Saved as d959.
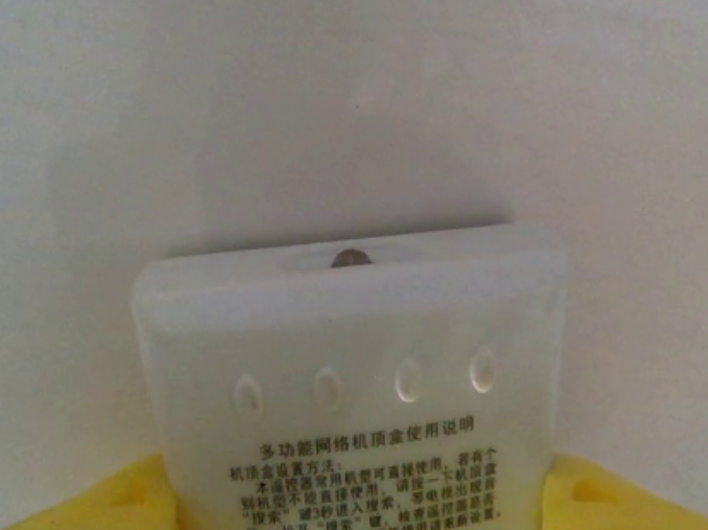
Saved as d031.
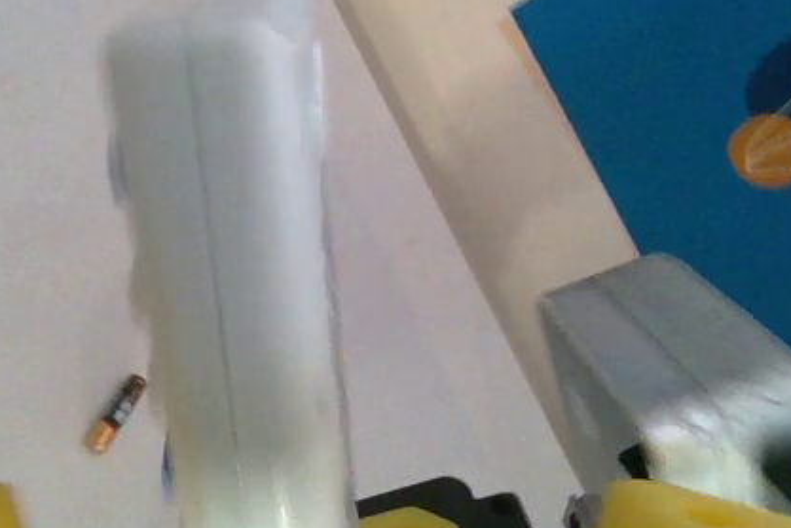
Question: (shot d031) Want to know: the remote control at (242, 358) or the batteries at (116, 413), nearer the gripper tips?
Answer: The remote control.

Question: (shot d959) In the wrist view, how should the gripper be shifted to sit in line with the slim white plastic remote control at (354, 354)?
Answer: Left 0.1 inches; up 1.2 inches.

